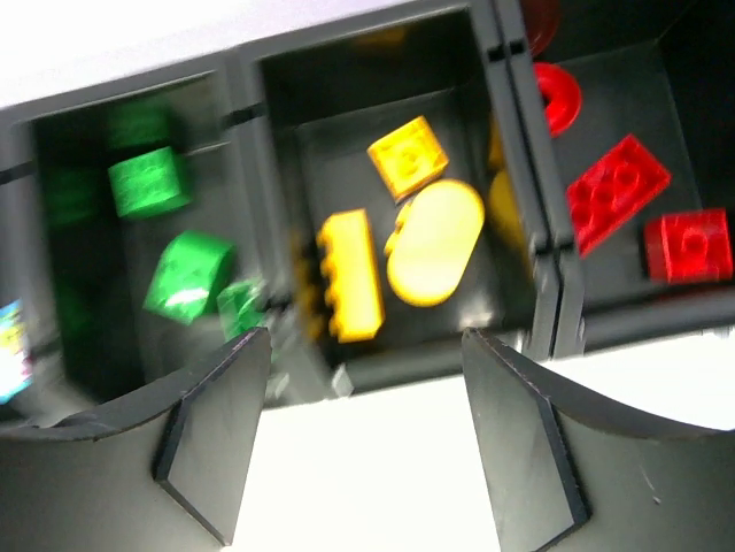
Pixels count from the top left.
**Question:** To slip past the green brick at pixel <146, 183> without contact, should the gripper travel along the right or left part of the frame?
**Answer:** right

**Question:** In a mirrored copy of this image, which would be further left, the small red lego at pixel <626, 178> or the green lego at pixel <195, 265>?
**Answer:** the small red lego

**Question:** Knock the green brick at pixel <146, 183> into the small red lego at pixel <626, 178>: which way does the small red lego at pixel <626, 178> go on camera, right or left?
**Answer:** right

**Question:** Is the claim 'the green lego at pixel <195, 265> is not on the left side of the photo' correct?
**Answer:** no

